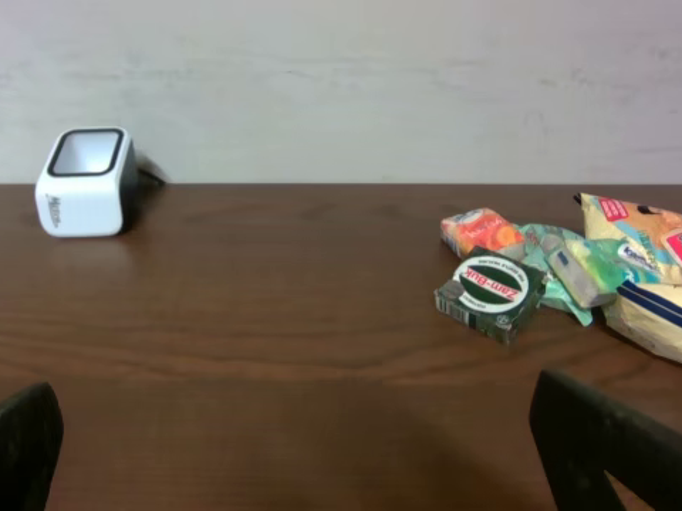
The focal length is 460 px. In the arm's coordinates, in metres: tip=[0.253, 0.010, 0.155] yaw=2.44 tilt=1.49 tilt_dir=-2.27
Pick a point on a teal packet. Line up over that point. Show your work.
Teal packet: pixel (557, 300)
Spot straight below the gripper: below the picture
Error right in the picture ≈ 0.219 m
Error up in the picture ≈ 0.249 m
Picture right, in the arm's axes = (cos(yaw), sin(yaw)) = (cos(2.44), sin(2.44)) = (-0.764, 0.645)
Picture up, in the arm's axes = (-sin(yaw), cos(yaw)) = (-0.645, -0.764)
Move = error right × picture right + error up × picture up = 0.219 × (-0.764, 0.645) + 0.249 × (-0.645, -0.764) = (-0.328, -0.049) m
Goal = tip + move = (0.253, 0.010) + (-0.328, -0.049) = (-0.075, -0.039) m
Distance to move = √((-0.328)² + (-0.049)²) = 0.332 m
Already lined up (within 0.02 m)? 0.332 ≥ 0.02, so no
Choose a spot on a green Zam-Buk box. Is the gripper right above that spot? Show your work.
Green Zam-Buk box: pixel (492, 293)
Spot straight below the gripper: below the picture
Error right in the picture ≈ 0.154 m
Error up in the picture ≈ 0.233 m
Picture right, in the arm's axes = (cos(yaw), sin(yaw)) = (cos(2.44), sin(2.44)) = (-0.764, 0.645)
Picture up, in the arm's axes = (-sin(yaw), cos(yaw)) = (-0.645, -0.764)
Move = error right × picture right + error up × picture up = 0.154 × (-0.764, 0.645) + 0.233 × (-0.645, -0.764) = (-0.268, -0.079) m
Goal = tip + move = (0.253, 0.010) + (-0.268, -0.079) = (-0.015, -0.069) m
Distance to move = √((-0.268)² + (-0.079)²) = 0.279 m
Lined up (within 0.02 m)? 0.279 ≥ 0.02, so no
